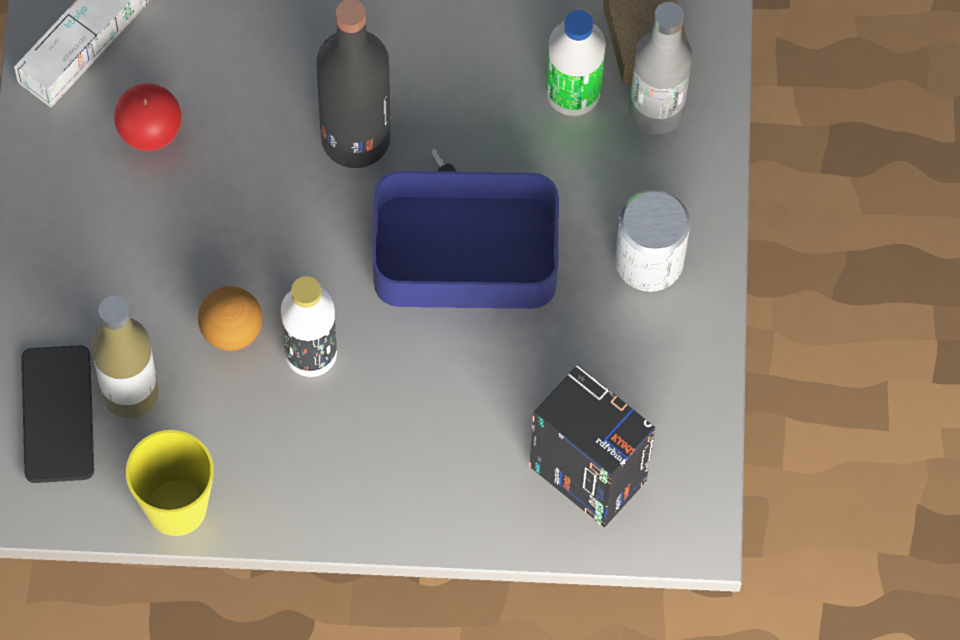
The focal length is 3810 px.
the bottle near <353, 91> depth - 3.95 m.
the ball near <230, 318> depth (from camera) - 3.99 m.
Distance (the can near <652, 240>, the bottle near <353, 91>) - 0.35 m.
the can near <652, 240> observed depth - 3.98 m.
depth to pixel <627, 157> - 4.14 m.
pixel <727, 360> depth from viewpoint - 4.05 m.
sensor-to-pixel <686, 165> distance - 4.14 m.
pixel <197, 340> z distance from camera - 4.05 m.
